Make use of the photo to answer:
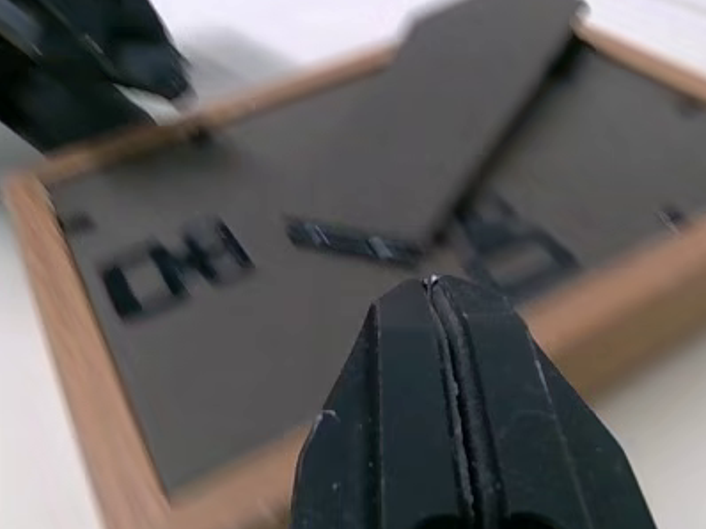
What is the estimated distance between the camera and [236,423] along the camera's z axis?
0.387 feet

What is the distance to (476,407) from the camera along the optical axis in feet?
0.219

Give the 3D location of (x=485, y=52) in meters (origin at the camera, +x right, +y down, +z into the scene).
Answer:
(0.037, -0.059, 0.191)

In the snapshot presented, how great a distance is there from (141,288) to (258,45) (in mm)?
158

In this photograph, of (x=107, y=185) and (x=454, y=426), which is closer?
(x=454, y=426)

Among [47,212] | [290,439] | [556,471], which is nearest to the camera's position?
[556,471]

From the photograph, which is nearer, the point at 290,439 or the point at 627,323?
the point at 290,439

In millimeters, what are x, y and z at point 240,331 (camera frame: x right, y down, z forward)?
(-21, 13, 134)

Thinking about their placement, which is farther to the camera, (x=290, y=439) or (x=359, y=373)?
(x=290, y=439)

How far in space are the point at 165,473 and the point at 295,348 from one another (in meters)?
0.032

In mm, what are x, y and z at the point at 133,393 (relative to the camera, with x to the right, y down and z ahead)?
(-38, 22, 124)

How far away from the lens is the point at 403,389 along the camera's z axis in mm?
68

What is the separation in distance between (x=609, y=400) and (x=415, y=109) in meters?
0.084

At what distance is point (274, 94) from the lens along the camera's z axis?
7.59 inches

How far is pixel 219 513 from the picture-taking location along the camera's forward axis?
0.104 meters

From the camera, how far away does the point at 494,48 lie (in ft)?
0.631

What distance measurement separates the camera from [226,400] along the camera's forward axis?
4.80 inches

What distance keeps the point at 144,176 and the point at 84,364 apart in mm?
59

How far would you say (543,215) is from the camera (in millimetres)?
150

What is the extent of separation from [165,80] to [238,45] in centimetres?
11.3

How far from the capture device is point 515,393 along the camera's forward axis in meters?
0.068

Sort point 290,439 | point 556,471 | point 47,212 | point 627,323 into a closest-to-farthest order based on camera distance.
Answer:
1. point 556,471
2. point 290,439
3. point 627,323
4. point 47,212
